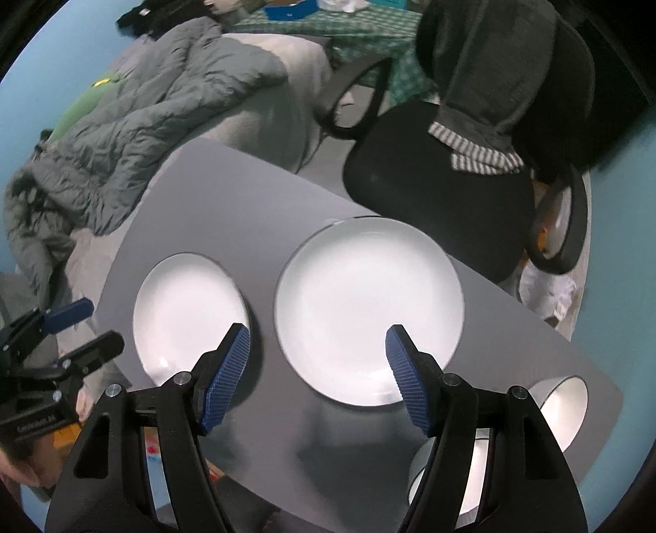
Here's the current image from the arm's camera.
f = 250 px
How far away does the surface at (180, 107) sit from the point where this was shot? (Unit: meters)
0.527
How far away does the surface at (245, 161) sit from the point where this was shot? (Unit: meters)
0.304
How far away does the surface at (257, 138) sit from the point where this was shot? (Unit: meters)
0.748
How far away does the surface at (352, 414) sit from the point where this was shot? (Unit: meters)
0.229
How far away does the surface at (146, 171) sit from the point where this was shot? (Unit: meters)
0.605
